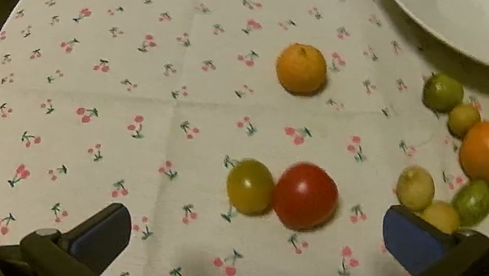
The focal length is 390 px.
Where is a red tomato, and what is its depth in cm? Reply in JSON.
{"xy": [304, 193], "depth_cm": 21.4}
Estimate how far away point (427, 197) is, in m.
0.223
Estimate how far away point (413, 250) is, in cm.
11.3
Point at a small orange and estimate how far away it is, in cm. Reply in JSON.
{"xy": [486, 152], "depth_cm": 23.0}
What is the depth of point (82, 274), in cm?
7.4
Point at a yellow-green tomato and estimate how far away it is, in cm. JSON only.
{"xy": [249, 179], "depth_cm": 22.2}
